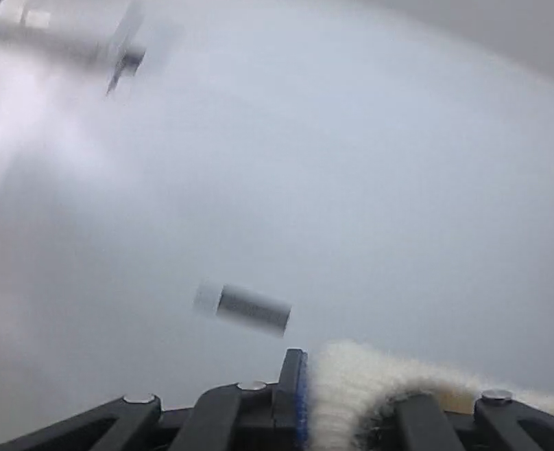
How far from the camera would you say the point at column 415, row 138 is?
216.7 cm.
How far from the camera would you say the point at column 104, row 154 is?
208.3 cm.
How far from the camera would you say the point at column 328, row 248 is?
203.3 cm.
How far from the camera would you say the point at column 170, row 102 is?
215.1 cm.
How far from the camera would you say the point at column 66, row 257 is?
197.5 cm.
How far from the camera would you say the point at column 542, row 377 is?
193.7 cm.
